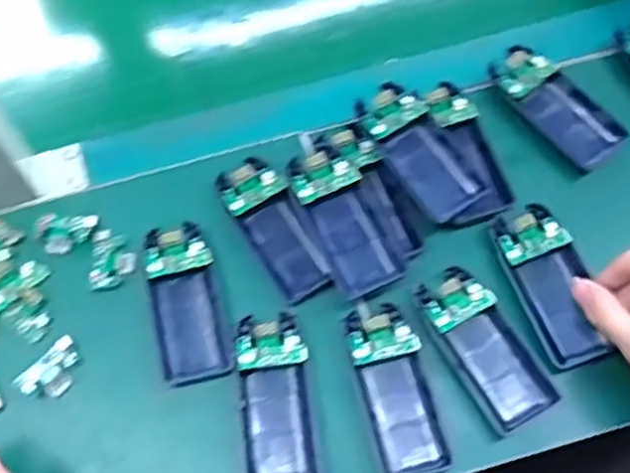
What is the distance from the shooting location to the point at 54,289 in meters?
0.465

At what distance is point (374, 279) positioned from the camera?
0.452 meters

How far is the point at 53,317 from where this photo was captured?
459 mm

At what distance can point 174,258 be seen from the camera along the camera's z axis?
458 mm

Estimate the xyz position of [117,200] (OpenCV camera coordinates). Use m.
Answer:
(-0.136, -0.025, 0.485)

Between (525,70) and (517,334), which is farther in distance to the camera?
(525,70)

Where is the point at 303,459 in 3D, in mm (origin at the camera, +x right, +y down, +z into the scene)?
(-7, 130, 417)

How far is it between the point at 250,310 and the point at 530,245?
184 millimetres

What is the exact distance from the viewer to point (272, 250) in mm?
468

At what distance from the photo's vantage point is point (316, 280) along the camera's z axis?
1.482 feet

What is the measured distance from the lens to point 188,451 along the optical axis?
42.9 centimetres

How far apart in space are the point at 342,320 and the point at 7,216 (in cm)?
24.0

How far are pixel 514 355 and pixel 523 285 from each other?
0.046m

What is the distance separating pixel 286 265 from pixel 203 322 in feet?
0.212

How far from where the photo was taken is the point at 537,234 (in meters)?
0.464

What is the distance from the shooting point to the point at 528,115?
51.4cm

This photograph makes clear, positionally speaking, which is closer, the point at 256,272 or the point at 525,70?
the point at 256,272

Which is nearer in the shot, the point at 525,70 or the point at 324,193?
the point at 324,193

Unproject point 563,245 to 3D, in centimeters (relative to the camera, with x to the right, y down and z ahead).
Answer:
(15.8, 0.6, 46.2)

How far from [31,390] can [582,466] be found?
44.0 centimetres

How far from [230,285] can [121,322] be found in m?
0.074
